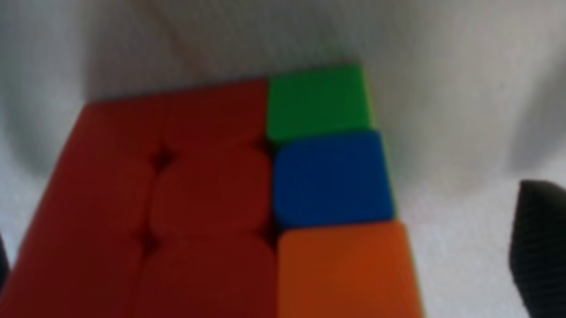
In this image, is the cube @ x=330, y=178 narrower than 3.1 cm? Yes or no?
yes
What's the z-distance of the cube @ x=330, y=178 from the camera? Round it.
approximately 9 cm
